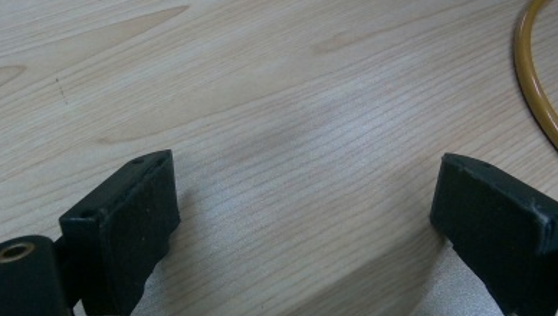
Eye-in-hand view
Checking: how far is the surface at x=465, y=66 from my camera right now? Answer: About 155 millimeters from the camera.
Checking: how far is the surface at x=55, y=62 from my camera right now? Answer: About 148 millimeters from the camera.
Checking: how far is the surface at x=355, y=65 from my camera right now? Answer: About 153 millimeters from the camera.
Checking: how far is the surface at x=390, y=112 from my camera right now? Answer: About 142 millimeters from the camera.
Checking: how far is the surface at x=330, y=270 from my camera right now? Answer: About 112 millimeters from the camera.
Checking: how far is the surface at x=2, y=144 from my camera right now? Answer: About 128 millimeters from the camera.
Estimate, in the real 3D scene, the distance from the surface at x=465, y=66 to the surface at x=55, y=62. Answer: That's roughly 201 millimeters.
